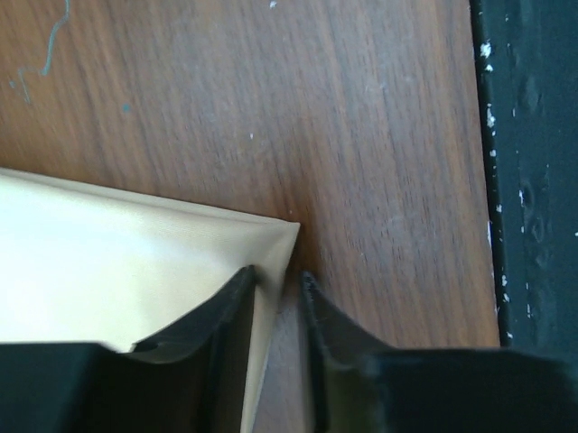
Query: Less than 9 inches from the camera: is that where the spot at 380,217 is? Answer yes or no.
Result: yes
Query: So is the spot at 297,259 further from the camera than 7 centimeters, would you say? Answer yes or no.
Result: yes
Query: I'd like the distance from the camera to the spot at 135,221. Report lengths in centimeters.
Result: The camera is 14.9 centimeters from the spot at 135,221.
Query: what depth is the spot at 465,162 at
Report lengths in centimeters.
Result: 13.9 centimeters or so.
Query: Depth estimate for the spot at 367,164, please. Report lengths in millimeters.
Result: 142 millimeters from the camera.
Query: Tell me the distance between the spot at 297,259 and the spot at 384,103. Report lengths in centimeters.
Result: It's about 7.2 centimeters.
